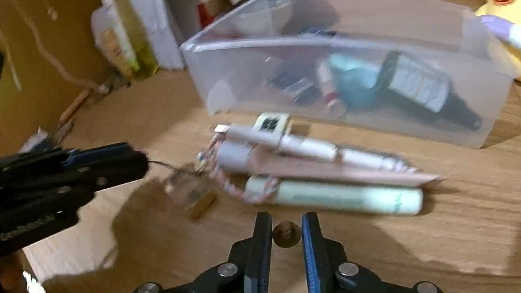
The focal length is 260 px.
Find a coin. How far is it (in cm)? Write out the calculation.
Position in the image: (286, 234)
Opposite edges: (286, 220), (286, 248)
Span in the image = 248 - 220 = 28 px
Physical span ≈ 1.3 cm
Distance from the camera = focal length * physical span / span in the image = 260 * 1.3 / 28 = 12.1 cm
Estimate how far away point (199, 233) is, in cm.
15.8
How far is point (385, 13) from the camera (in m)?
0.244
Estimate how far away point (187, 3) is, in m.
0.301
